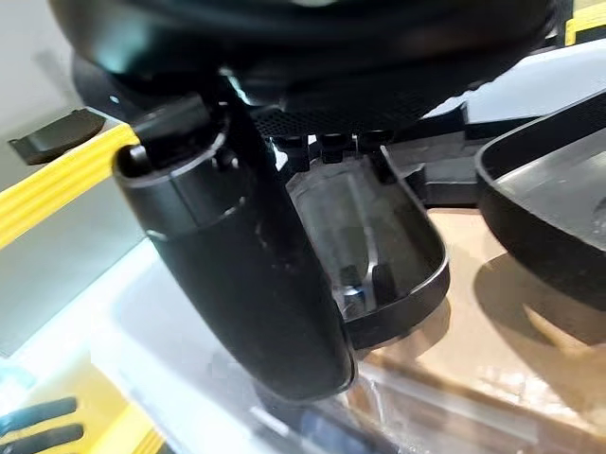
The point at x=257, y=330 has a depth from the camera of 6.9 cm.
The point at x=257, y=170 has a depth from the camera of 5.9 cm.
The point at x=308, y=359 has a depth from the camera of 7.9 cm.
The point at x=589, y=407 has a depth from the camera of 10.8 cm.
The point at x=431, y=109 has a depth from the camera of 6.8 cm.
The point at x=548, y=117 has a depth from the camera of 18.0 cm.
